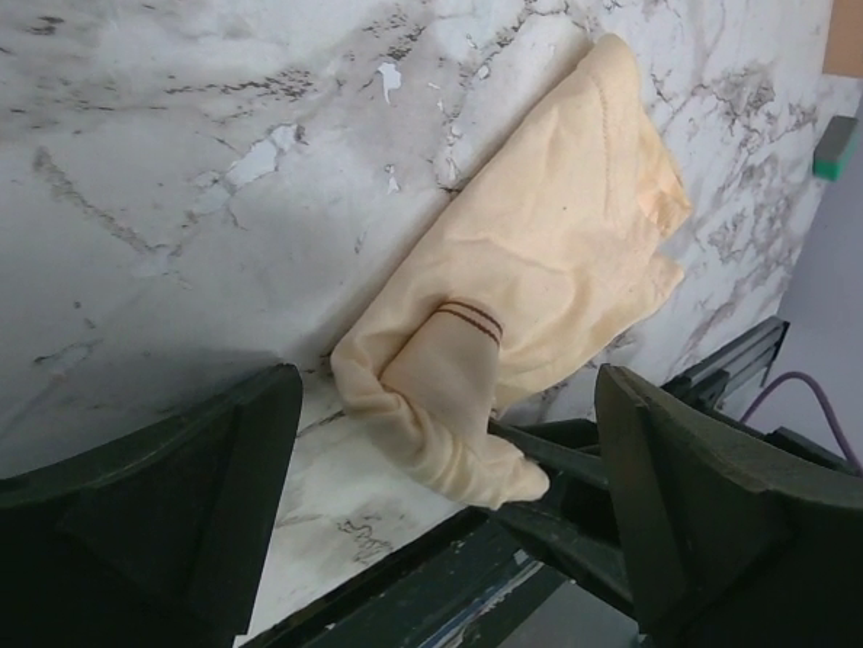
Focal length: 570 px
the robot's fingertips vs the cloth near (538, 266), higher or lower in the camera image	lower
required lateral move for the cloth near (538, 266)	right
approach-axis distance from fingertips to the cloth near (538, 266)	57 millimetres
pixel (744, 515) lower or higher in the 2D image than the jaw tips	lower
